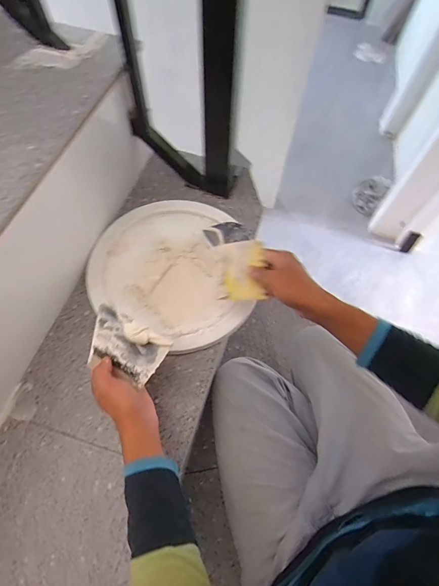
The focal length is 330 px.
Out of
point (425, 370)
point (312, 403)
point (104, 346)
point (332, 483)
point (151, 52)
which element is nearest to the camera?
point (425, 370)

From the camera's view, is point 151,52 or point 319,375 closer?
point 319,375

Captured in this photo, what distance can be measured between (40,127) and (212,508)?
67.6cm

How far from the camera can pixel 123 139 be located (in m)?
0.604

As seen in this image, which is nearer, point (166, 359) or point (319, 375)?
point (166, 359)

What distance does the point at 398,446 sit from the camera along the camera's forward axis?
1.570 feet

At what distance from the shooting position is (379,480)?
1.542ft

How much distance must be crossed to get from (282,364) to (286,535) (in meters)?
0.318

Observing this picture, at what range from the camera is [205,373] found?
51.9cm

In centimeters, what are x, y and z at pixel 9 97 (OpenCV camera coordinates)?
(-29.8, -27.8, 46.4)

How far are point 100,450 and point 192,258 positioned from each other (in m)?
0.338

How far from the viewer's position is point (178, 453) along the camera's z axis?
18.39 inches

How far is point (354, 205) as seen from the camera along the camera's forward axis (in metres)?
2.376

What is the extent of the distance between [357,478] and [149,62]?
88.3 cm

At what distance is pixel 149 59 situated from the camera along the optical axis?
27.80 inches

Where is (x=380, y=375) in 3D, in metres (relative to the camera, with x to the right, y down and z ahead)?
(0.208, 0.107, 0.421)

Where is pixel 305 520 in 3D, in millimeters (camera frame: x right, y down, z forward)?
(123, 324, 466)

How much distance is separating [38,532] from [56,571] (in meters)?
0.051

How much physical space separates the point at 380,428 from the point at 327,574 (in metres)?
0.219

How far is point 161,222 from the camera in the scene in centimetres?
61.6

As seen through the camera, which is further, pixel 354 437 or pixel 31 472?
pixel 354 437

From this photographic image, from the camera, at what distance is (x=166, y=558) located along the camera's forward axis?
1.081 feet

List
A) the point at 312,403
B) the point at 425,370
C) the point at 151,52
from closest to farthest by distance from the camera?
the point at 425,370 < the point at 312,403 < the point at 151,52
